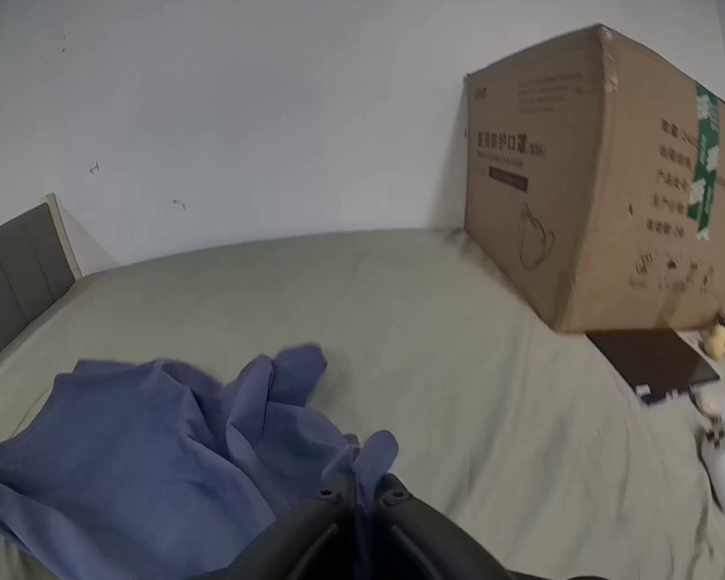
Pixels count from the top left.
Q1. Where along the depth axis is the point at (264, 183), counting from the camera?
A1. Roughly 92.9 centimeters

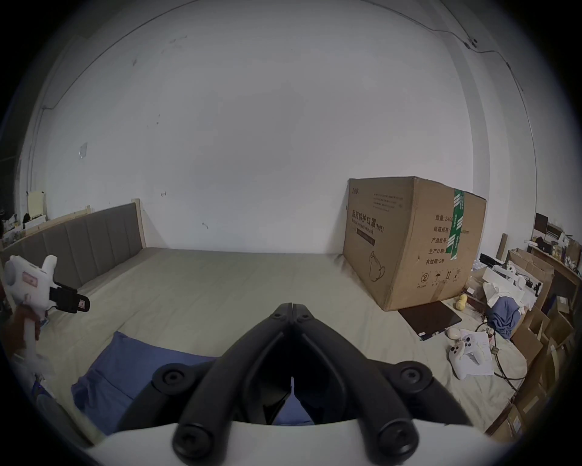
Q2. Where along the depth axis is the point at (227, 198), counting from the camera?
A2. Roughly 101.5 centimeters

